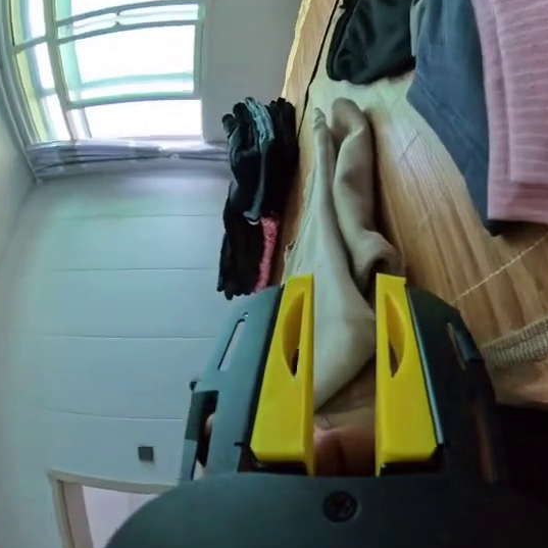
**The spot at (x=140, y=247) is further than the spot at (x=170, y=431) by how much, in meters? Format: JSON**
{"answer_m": 0.52}

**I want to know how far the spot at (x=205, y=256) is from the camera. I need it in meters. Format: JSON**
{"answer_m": 1.94}

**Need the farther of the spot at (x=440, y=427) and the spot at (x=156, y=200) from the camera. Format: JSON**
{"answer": "spot at (x=156, y=200)"}

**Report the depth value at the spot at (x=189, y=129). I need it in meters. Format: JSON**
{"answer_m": 2.14}

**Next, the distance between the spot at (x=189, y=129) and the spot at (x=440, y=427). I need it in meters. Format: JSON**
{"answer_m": 2.52}

